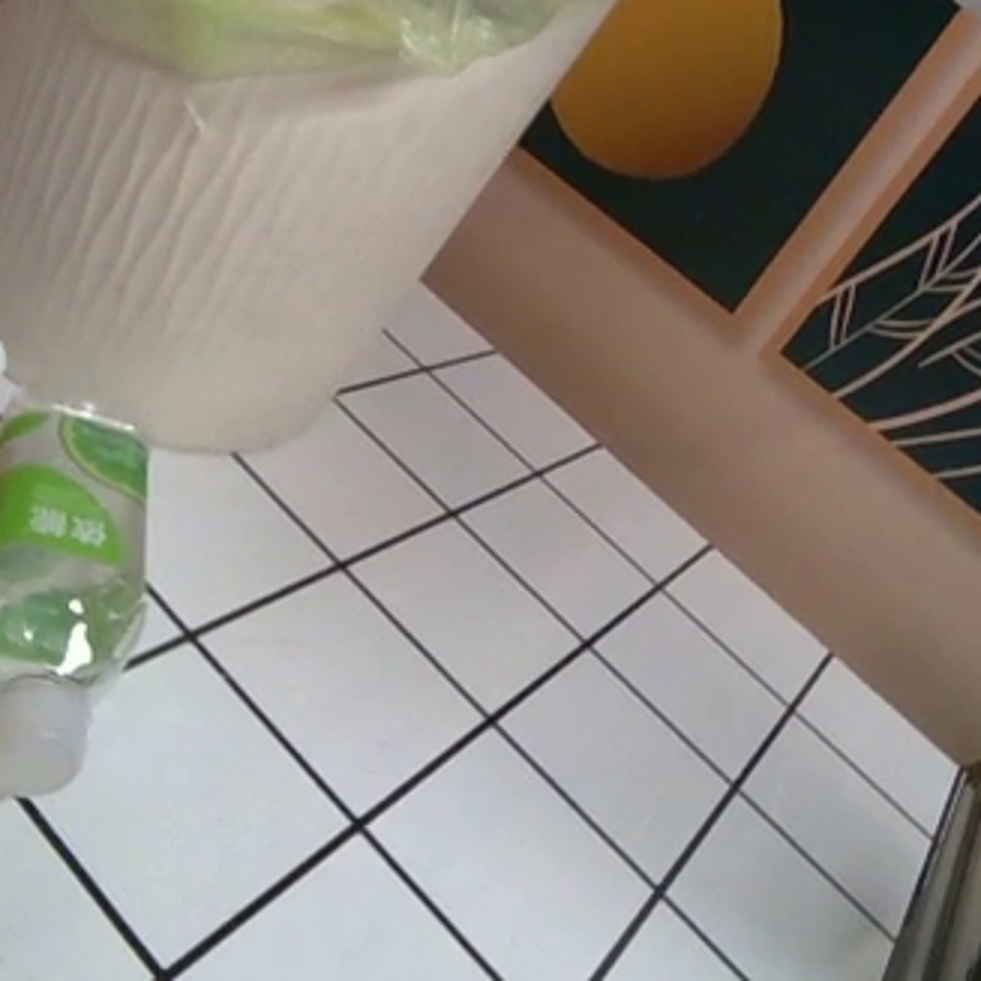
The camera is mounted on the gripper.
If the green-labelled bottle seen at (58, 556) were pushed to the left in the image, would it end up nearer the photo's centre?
no
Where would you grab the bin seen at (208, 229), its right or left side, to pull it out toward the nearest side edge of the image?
left
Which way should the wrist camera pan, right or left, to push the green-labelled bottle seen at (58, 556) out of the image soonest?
right
